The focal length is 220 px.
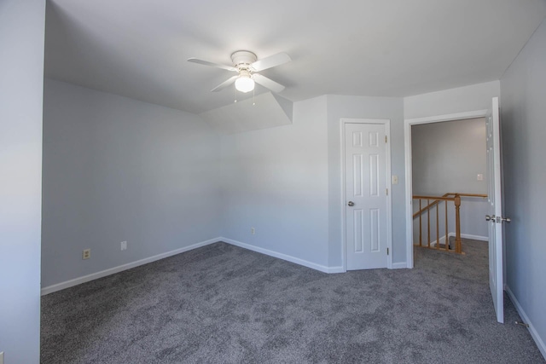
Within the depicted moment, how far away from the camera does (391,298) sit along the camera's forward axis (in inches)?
89.5

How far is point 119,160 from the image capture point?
9.87 feet

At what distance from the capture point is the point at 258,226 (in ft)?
12.4

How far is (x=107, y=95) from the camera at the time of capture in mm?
2871

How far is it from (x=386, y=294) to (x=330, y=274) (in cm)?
68

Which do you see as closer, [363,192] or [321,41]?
[321,41]

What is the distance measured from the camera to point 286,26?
1.58 m

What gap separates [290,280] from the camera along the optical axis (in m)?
2.73

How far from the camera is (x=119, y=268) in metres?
2.98

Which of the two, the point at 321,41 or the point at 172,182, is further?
the point at 172,182

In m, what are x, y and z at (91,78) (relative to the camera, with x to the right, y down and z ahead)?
(-1.97, -1.13, 2.41)

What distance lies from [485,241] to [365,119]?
11.6 feet

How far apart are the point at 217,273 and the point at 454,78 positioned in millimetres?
3572

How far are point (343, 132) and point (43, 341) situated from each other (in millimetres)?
3507

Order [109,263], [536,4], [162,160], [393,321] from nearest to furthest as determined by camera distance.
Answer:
[536,4]
[393,321]
[109,263]
[162,160]

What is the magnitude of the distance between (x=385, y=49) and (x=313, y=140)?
1.36 meters

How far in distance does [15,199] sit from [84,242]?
1.91m

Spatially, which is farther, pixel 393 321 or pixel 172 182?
pixel 172 182

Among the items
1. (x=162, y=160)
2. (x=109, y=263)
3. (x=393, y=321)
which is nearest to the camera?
(x=393, y=321)

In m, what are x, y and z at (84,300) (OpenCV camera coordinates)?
(-1.96, 1.23, 2.30)

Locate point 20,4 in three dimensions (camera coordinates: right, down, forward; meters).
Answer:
(-1.36, -0.96, 1.20)

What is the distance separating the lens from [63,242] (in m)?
2.55

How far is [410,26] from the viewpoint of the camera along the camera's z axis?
157 cm
